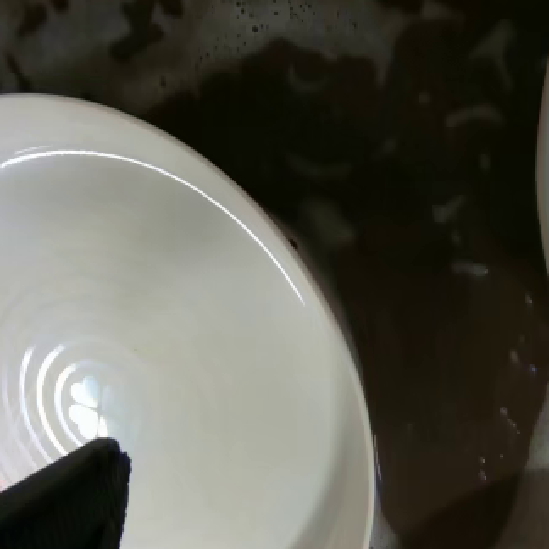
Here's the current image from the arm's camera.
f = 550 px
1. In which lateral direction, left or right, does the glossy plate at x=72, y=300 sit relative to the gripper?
Left.
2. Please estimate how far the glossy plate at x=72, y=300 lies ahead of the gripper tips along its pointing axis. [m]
0.08 metres.
